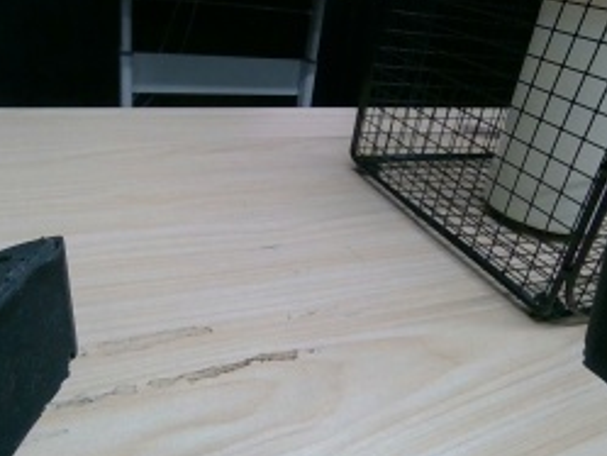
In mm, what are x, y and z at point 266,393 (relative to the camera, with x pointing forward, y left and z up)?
(208, 15, -65)

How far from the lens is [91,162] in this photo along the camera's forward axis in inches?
15.09

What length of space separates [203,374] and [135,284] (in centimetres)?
7.1

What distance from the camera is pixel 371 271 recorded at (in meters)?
0.30

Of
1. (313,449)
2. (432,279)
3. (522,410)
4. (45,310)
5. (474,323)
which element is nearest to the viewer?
(45,310)

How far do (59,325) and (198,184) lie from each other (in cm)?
29.5

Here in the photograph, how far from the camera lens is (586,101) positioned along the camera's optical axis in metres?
0.32

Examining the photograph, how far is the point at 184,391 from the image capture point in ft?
0.67

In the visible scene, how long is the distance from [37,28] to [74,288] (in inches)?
65.60

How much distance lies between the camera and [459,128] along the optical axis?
0.58 m

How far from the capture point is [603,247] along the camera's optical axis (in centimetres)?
36.6

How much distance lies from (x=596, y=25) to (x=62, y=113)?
0.42 meters

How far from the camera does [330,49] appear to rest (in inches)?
91.40

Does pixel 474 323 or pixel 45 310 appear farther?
pixel 474 323

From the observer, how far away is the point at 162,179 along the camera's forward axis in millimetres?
371

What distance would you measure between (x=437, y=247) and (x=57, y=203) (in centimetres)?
23.8

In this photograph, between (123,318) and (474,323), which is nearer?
(123,318)

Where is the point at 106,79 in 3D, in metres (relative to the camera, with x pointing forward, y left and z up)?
(1.794, 0.684, 0.515)

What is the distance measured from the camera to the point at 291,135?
494 mm

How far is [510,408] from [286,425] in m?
0.09

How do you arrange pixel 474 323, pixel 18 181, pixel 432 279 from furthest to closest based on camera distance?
pixel 18 181
pixel 432 279
pixel 474 323

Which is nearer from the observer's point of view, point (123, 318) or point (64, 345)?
point (64, 345)

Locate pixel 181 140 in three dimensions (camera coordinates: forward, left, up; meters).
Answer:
(0.444, 0.104, 0.074)
